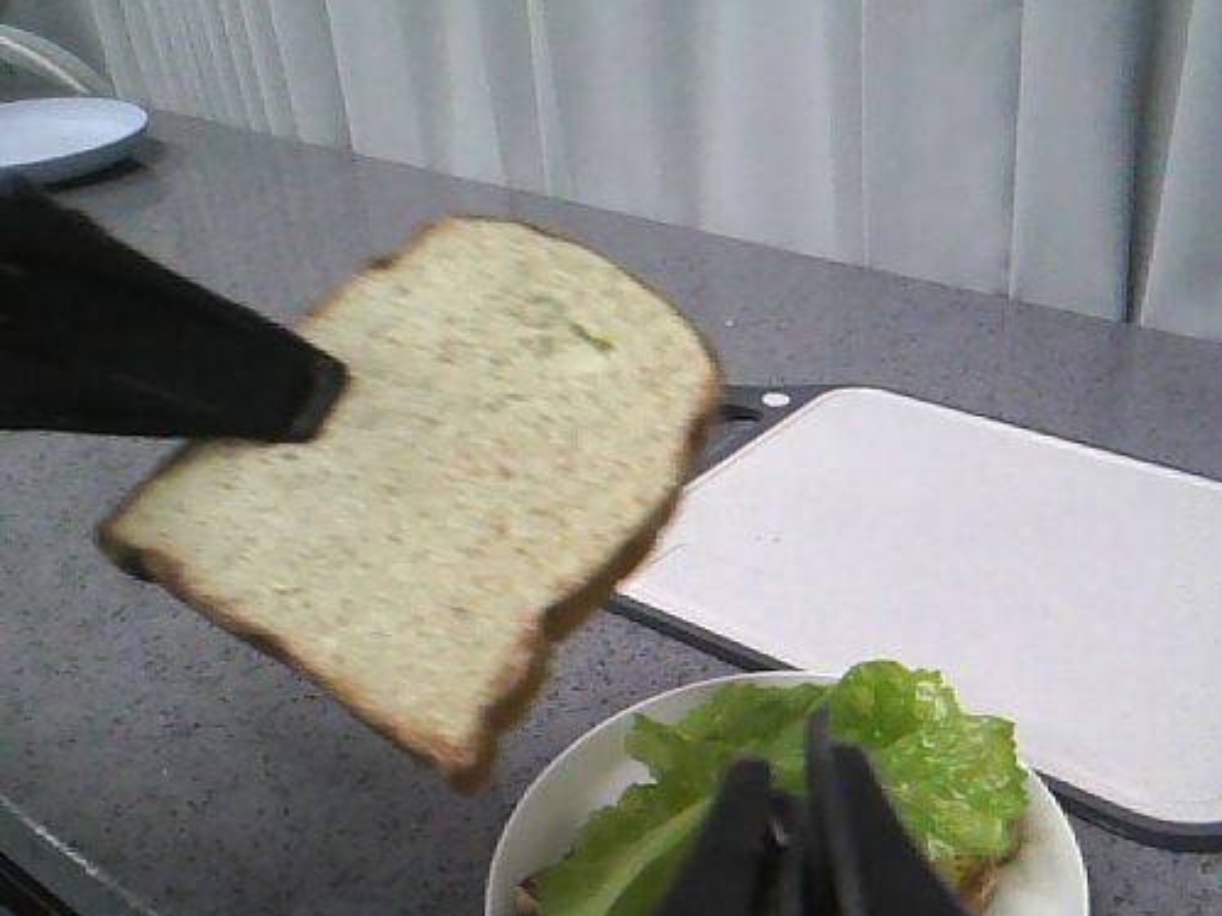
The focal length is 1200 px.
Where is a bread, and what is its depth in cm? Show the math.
Pixel: (503, 454)
Edges: (288, 659), (580, 248)
Span in the image = √((580 - 288)² + (659 - 248)²) = 504 px
Physical span ≈ 13.2 cm
Depth = focal length · physical span / span in the image = 1200 · 13.2 / 504 = 31.4 cm
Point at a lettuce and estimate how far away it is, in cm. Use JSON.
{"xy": [944, 760], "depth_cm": 38.5}
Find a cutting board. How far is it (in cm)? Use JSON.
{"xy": [1162, 620], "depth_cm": 50.4}
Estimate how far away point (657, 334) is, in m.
0.32
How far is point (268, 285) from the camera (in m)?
0.87
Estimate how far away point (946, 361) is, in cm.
74.4
